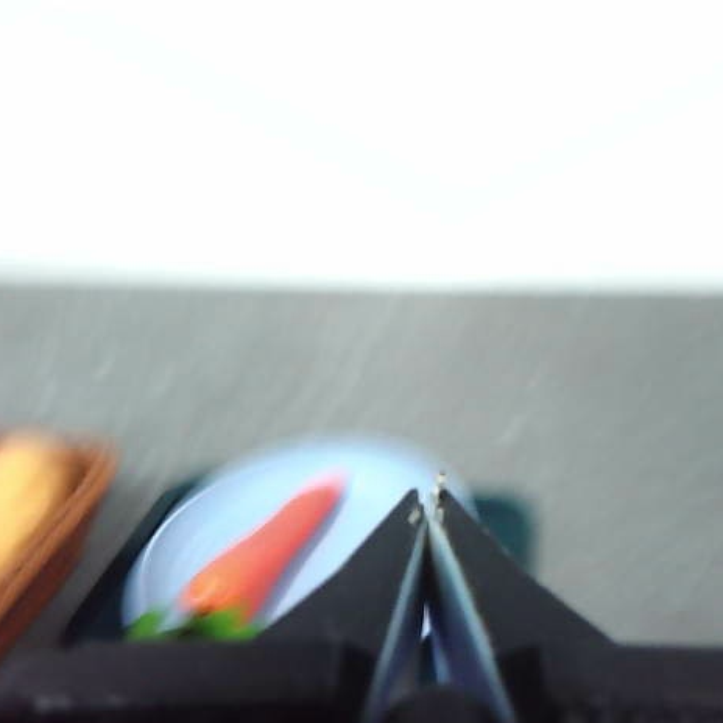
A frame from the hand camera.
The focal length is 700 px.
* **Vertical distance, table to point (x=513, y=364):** 0.0 centimeters
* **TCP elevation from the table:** 24.9 centimeters
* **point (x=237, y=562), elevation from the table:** 4.9 centimeters
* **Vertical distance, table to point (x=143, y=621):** 3.8 centimeters
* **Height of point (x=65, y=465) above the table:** 6.4 centimeters
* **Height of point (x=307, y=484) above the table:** 2.4 centimeters
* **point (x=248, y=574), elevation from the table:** 4.5 centimeters
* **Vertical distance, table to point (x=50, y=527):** 6.5 centimeters
